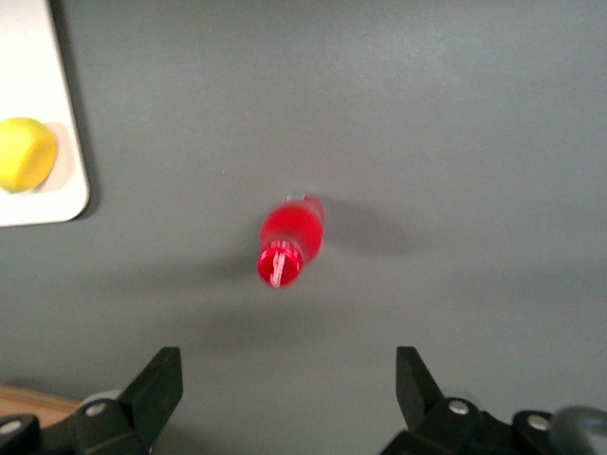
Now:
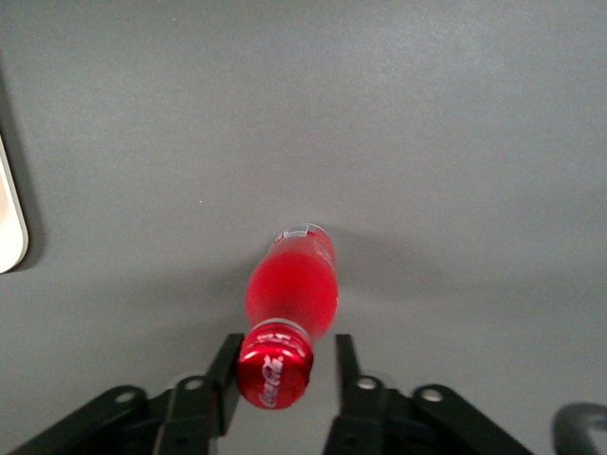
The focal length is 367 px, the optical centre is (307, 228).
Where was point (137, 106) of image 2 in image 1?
[178, 95]
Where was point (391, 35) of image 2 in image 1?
[375, 51]
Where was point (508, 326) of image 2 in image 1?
[455, 279]
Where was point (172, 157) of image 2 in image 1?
[203, 136]
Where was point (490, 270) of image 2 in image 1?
[443, 235]
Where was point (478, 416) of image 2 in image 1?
on the gripper
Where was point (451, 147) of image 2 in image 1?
[417, 139]
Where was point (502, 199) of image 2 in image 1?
[453, 180]
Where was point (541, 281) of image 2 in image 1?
[481, 245]
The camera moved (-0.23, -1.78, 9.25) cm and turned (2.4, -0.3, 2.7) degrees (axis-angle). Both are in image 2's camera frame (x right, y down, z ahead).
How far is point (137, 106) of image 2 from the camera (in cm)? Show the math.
Same point in image 1: (178, 95)
Lens distortion: small
Without the rotation = (178, 95) rotated by (-2.4, 0.3, -2.7) degrees = (176, 118)
Parallax in x = 176 − 137 = 39 px
Pixels from centre = 176 − 307 = -131 px
Depth = (focal length × move right − pixels from centre × move ahead) / parallax = (367 × (-0.23) − (-131) × 9.25) / 39 = (-84.41 − (-1211.75)) / 39 = 1127.34 / 39 = 28.9 cm
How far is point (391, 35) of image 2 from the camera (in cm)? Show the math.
Same point in image 1: (375, 51)
Lens distortion: small
Without the rotation = (375, 51) rotated by (-2.4, 0.3, -2.7) degrees = (368, 66)
Parallax in y = 66 − 35 = 31 px
Pixels from centre = 66 − 228 = -162 px
Depth = (focal length × move down − pixels from centre × move ahead) / parallax = (367 × (-1.78) − (-162) × 9.25) / 31 = (-653.26 − (-1498.5)) / 31 = 845.24 / 31 = 27.3 cm
